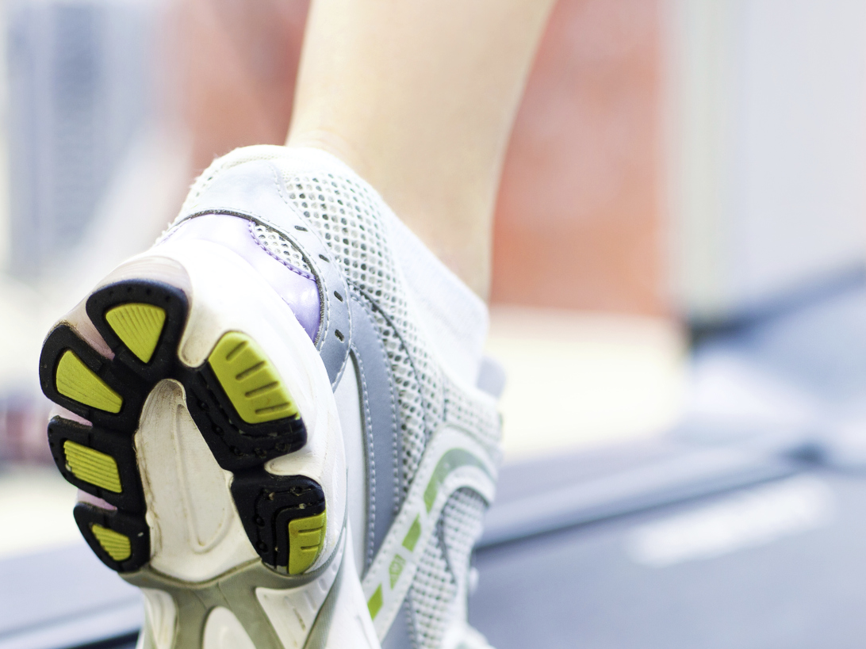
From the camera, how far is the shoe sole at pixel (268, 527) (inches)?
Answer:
21.6
